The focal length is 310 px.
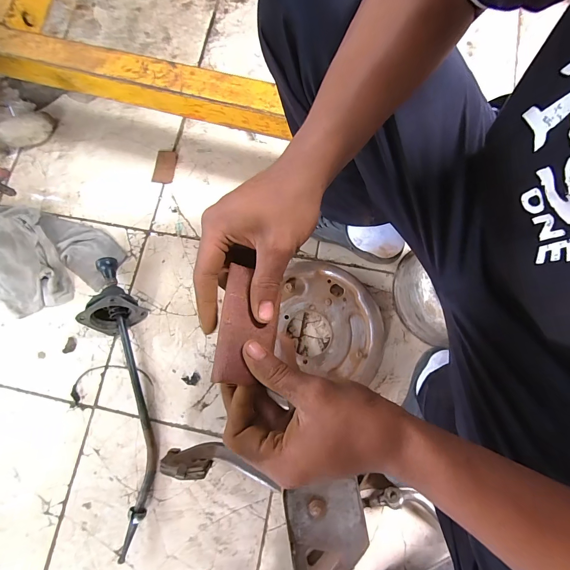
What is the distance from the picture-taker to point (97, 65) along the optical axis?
0.636 meters

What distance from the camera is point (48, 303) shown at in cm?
68.2

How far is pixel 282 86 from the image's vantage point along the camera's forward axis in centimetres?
39.0

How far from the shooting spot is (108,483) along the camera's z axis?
0.614 m

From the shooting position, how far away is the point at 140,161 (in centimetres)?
77.4

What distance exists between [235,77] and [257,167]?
193mm

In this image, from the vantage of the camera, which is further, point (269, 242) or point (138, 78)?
point (138, 78)

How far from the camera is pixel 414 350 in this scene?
2.141 feet

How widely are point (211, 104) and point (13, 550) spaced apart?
0.927 metres

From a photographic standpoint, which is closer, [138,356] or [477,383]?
[477,383]

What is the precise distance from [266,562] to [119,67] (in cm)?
100.5

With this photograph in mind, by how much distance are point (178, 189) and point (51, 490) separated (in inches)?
26.63

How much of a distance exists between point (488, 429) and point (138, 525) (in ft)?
2.043

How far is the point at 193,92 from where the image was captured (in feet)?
2.024

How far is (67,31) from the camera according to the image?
83.8 centimetres

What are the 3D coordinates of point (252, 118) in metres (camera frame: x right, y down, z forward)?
(-0.065, -0.333, 0.624)

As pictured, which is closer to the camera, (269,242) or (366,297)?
(269,242)

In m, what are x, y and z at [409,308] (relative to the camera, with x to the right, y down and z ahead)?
(0.242, 0.046, 0.603)

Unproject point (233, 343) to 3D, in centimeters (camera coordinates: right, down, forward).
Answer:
(-3.9, 4.4, 23.7)

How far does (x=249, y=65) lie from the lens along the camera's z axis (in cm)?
83.1

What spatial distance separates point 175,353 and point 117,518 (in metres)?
0.321

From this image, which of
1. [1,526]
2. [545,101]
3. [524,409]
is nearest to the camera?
[545,101]

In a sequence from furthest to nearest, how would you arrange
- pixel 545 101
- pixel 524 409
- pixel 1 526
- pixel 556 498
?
pixel 1 526 > pixel 524 409 > pixel 545 101 > pixel 556 498
